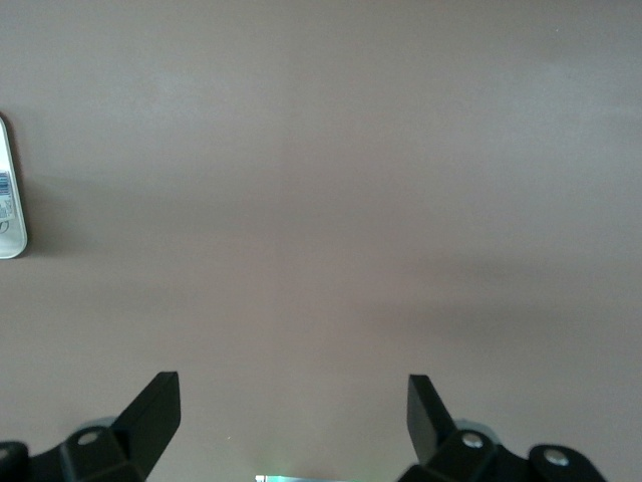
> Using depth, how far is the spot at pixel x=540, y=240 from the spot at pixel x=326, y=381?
~393 mm
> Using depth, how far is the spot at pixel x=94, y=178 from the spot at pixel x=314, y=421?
~511 mm
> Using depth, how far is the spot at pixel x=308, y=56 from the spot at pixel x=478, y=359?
~521 mm
